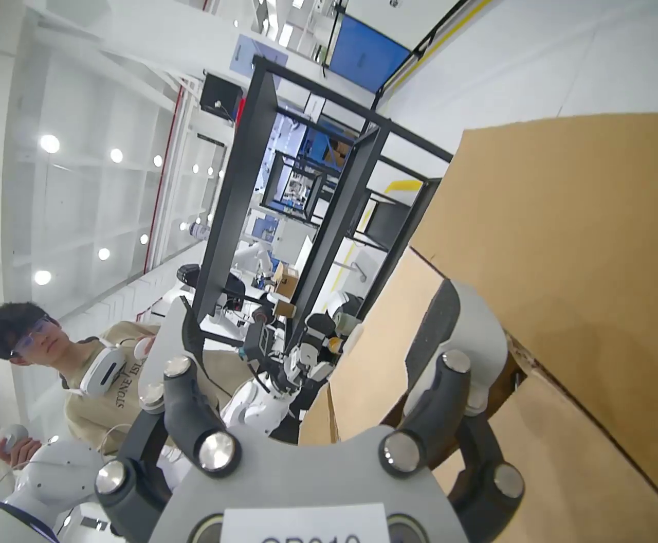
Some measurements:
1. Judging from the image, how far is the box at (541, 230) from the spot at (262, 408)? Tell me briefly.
~0.506 m
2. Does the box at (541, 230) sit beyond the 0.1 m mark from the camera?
yes
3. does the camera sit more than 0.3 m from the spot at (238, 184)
yes
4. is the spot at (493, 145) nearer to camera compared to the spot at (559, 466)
no
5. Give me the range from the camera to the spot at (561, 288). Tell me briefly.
The depth is 0.110 m.
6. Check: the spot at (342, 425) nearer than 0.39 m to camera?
yes
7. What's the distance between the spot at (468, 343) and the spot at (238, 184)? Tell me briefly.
Best guess: 0.735 m.
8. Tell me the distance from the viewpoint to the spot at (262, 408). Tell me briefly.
Estimated at 0.474 m.
